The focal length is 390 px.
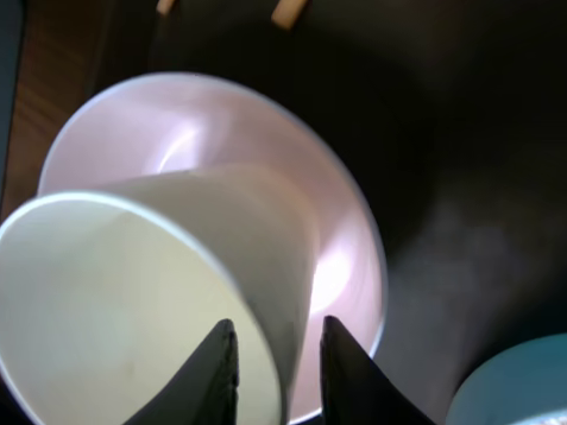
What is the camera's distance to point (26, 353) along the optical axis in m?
0.10

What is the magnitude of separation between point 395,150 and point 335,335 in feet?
0.26

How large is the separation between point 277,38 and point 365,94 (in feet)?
0.12

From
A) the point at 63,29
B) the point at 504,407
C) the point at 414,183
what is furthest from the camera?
the point at 63,29

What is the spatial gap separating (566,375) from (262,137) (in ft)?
0.40

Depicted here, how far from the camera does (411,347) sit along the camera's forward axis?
16.1 centimetres

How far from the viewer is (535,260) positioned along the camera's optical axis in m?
0.14

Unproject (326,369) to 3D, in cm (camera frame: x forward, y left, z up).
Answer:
(7.3, -0.8, -3.0)

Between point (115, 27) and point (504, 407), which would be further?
point (115, 27)

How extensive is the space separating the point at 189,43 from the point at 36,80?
85 mm

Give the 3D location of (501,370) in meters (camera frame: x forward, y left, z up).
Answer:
(0.138, -0.077, -0.056)

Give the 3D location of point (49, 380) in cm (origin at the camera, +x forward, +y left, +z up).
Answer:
(10.5, 6.5, -4.7)

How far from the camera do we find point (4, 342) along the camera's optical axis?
98 mm

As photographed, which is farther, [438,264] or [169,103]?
[438,264]

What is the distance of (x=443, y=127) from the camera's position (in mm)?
132

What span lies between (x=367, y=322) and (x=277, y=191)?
5.5cm

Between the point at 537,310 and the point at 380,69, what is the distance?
0.341 ft

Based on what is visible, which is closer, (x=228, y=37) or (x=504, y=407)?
(x=504, y=407)

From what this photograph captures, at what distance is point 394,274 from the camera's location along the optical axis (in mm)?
154

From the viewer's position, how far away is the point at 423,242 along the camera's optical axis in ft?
0.48

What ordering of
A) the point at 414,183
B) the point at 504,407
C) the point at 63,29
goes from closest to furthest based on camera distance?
the point at 504,407 < the point at 414,183 < the point at 63,29

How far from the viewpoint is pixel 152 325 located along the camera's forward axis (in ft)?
0.43

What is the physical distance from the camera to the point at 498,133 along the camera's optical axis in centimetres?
12.8
